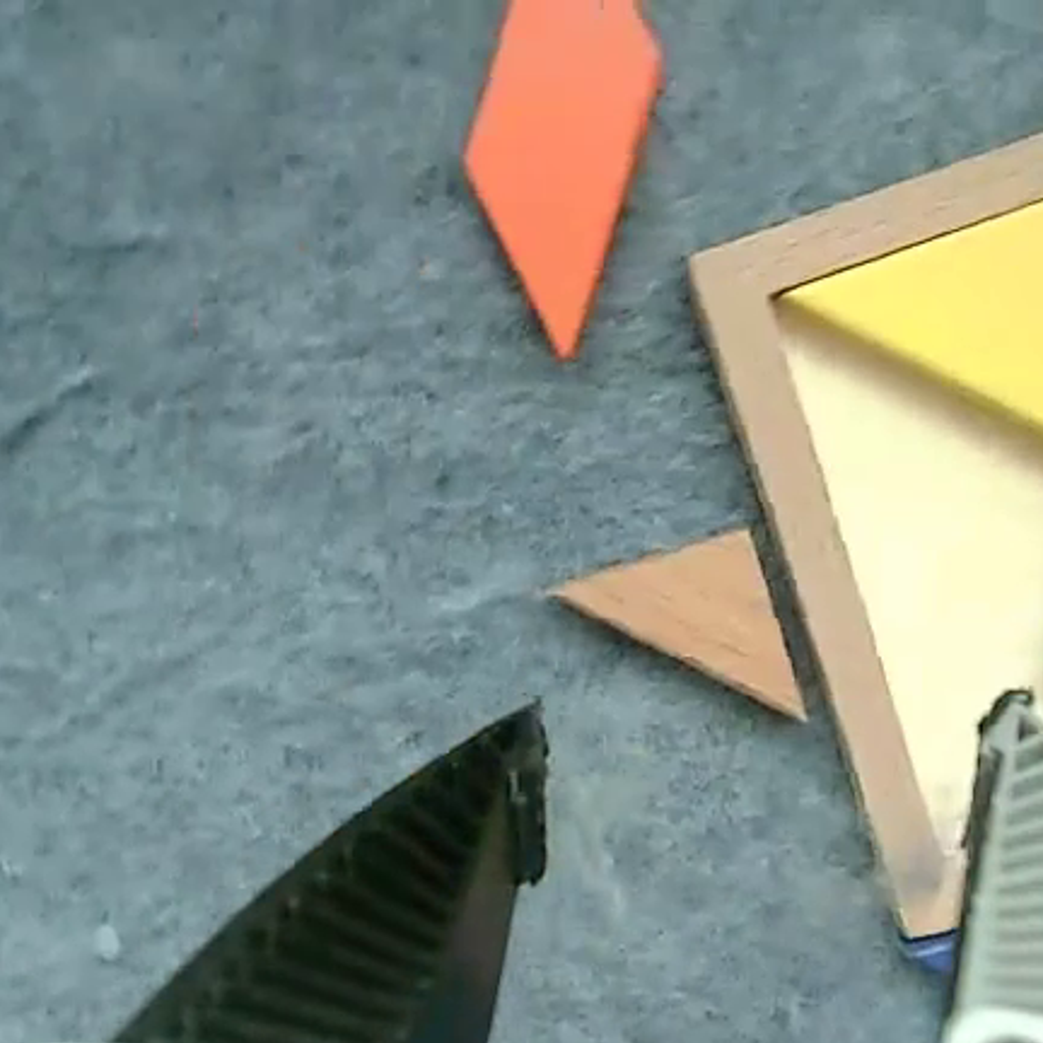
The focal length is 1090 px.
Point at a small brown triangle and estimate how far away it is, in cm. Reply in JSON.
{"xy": [696, 604], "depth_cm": 17.8}
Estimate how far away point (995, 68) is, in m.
0.176
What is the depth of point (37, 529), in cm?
18.8
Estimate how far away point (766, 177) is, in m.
0.179
